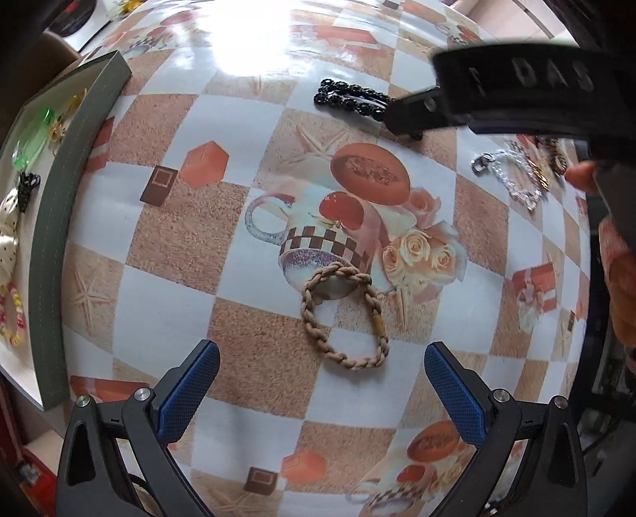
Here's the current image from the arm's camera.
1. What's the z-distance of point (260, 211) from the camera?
Around 13.1 cm
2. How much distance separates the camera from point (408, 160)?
Around 14.8 cm
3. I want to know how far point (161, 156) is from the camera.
Around 12.2 cm
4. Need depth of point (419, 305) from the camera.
Around 14.4 cm
